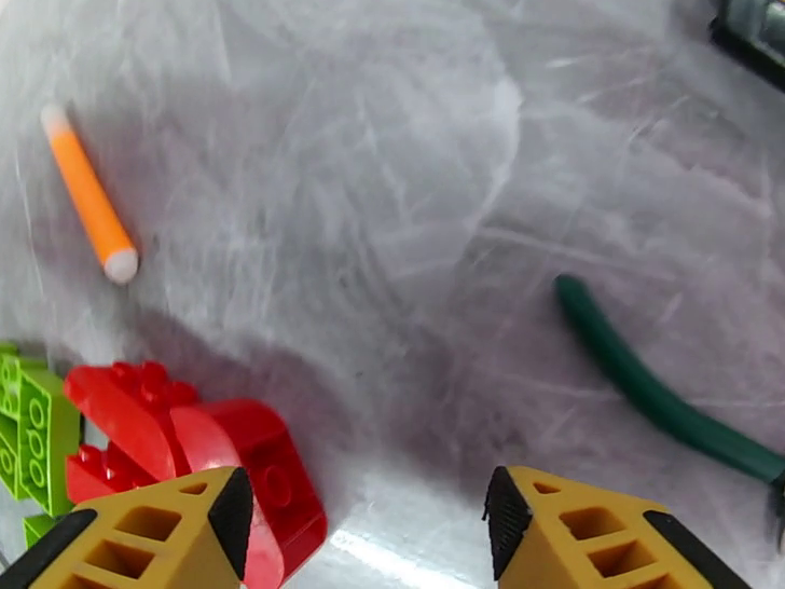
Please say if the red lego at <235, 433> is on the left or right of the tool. Left
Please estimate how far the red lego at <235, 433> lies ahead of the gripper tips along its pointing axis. 2.4 centimeters
